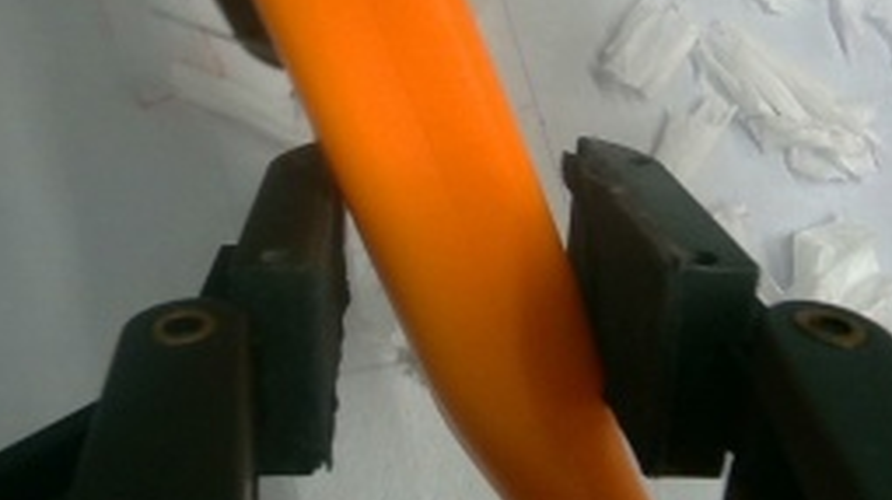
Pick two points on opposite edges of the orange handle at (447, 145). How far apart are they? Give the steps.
Real size ≈ 2.0 cm
Endpoints: (344, 189), (511, 118)
Size in pixels = √((511 − 344)² + (189 − 118)²) = 181 px
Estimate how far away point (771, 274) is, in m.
0.22
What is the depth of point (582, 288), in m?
0.09
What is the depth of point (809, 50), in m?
0.25
